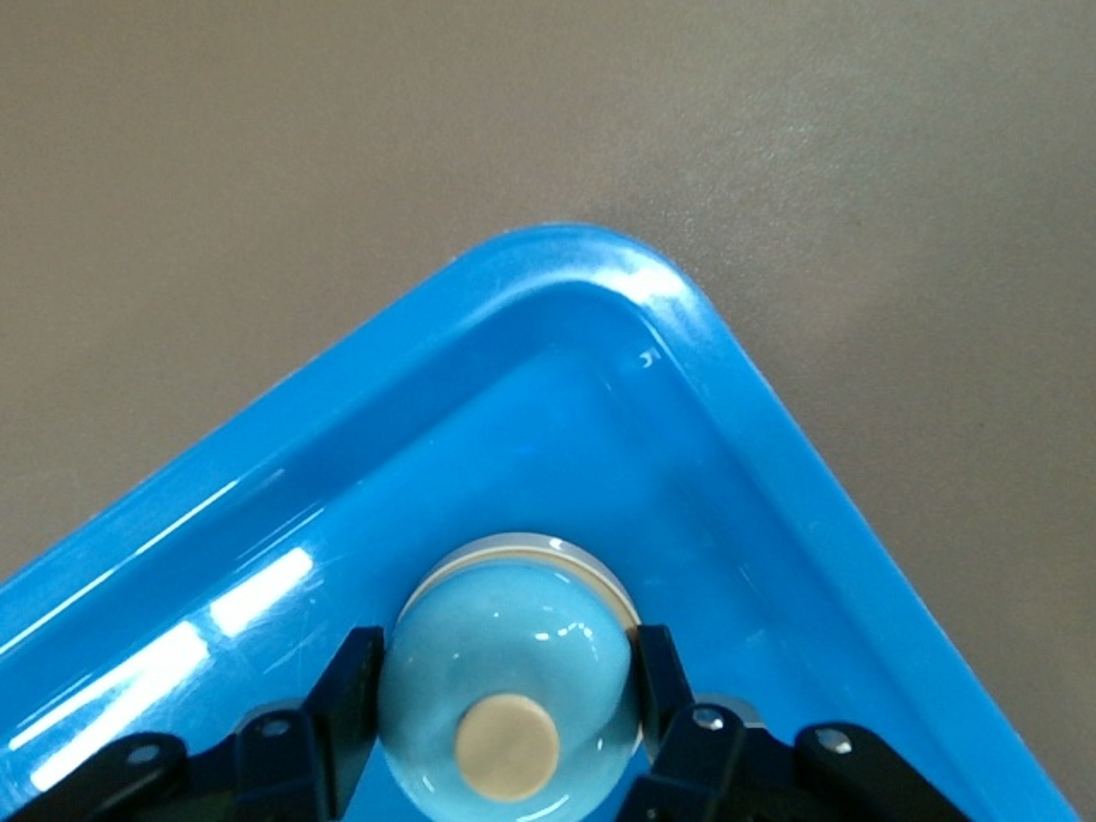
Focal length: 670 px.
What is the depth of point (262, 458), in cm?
13.6
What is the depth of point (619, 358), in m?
0.158
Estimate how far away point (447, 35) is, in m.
0.174
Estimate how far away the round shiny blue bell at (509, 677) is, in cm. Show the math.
Physical size ≈ 5.1 cm
Endpoints: (381, 677), (629, 677)
Size in pixels = 629 - 381 = 248 px
Depth = focal length × physical size / size in pixels = 670 × 5.1 / 248 = 13.8 cm
